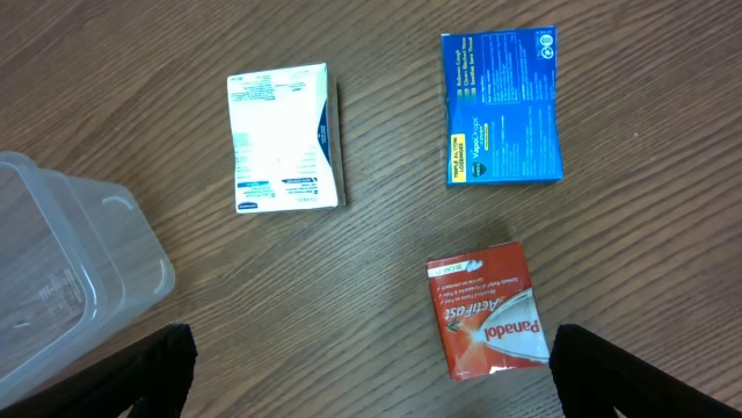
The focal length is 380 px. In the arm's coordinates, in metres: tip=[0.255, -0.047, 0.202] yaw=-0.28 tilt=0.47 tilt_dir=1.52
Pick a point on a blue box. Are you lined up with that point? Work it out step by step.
Blue box: at (499, 63)
Spot straight below the gripper: (398, 256)
Gap right in the picture ~ 0.073 m
Gap up in the picture ~ 0.145 m
Picture right, in the arm's axes = (cos(yaw), sin(yaw)) = (cos(-0.28), sin(-0.28)) = (0.961, -0.276)
Picture up, in the arm's axes = (-sin(yaw), cos(yaw)) = (0.276, 0.961)
Move = gap right * picture right + gap up * picture up = 0.073 * (0.961, -0.276) + 0.145 * (0.276, 0.961) = (0.110, 0.119) m
Target = tip + move = (0.255, -0.047) + (0.110, 0.119) = (0.365, 0.072) m
Length of the move = sqrt(0.110**2 + 0.119**2) = 0.162 m
Lined up (within 0.02 m)? 0.162 >= 0.02, so no
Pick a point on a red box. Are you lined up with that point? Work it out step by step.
Red box: at (493, 338)
Spot straight below the gripper: (398, 256)
Gap right in the picture ~ 0.069 m
Gap up in the picture ~ -0.054 m
Picture right, in the arm's axes = (cos(yaw), sin(yaw)) = (cos(-0.28), sin(-0.28)) = (0.961, -0.276)
Picture up, in the arm's axes = (-sin(yaw), cos(yaw)) = (0.276, 0.961)
Move = gap right * picture right + gap up * picture up = 0.069 * (0.961, -0.276) + (-0.054) * (0.276, 0.961) = (0.051, -0.071) m
Target = tip + move = (0.255, -0.047) + (0.051, -0.071) = (0.306, -0.118) m
Length of the move = sqrt(0.051**2 + (-0.071)**2) = 0.087 m
Lined up (within 0.02 m)? 0.087 >= 0.02, so no
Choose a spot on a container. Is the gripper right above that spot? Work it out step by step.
Container: at (86, 268)
Spot straight below the gripper: (398, 256)
Gap right in the picture ~ -0.192 m
Gap up in the picture ~ -0.002 m
Picture right, in the arm's axes = (cos(yaw), sin(yaw)) = (cos(-0.28), sin(-0.28)) = (0.961, -0.276)
Picture up, in the arm's axes = (-sin(yaw), cos(yaw)) = (0.276, 0.961)
Move = gap right * picture right + gap up * picture up = -0.192 * (0.961, -0.276) + (-0.002) * (0.276, 0.961) = (-0.185, 0.051) m
Target = tip + move = (0.255, -0.047) + (-0.185, 0.051) = (0.070, 0.004) m
Length of the move = sqrt((-0.185)**2 + 0.051**2) = 0.192 m
Lined up (within 0.02 m)? 0.192 >= 0.02, so no
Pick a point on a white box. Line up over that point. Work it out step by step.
White box: at (282, 99)
Spot straight below the gripper: (398, 256)
Gap right in the picture ~ -0.088 m
Gap up in the picture ~ 0.121 m
Picture right, in the arm's axes = (cos(yaw), sin(yaw)) = (cos(-0.28), sin(-0.28)) = (0.961, -0.276)
Picture up, in the arm's axes = (-sin(yaw), cos(yaw)) = (0.276, 0.961)
Move = gap right * picture right + gap up * picture up = -0.088 * (0.961, -0.276) + 0.121 * (0.276, 0.961) = (-0.051, 0.141) m
Target = tip + move = (0.255, -0.047) + (-0.051, 0.141) = (0.204, 0.094) m
Length of the move = sqrt((-0.051)**2 + 0.141**2) = 0.150 m
Lined up already (within 0.02 m)? 0.150 >= 0.02, so no
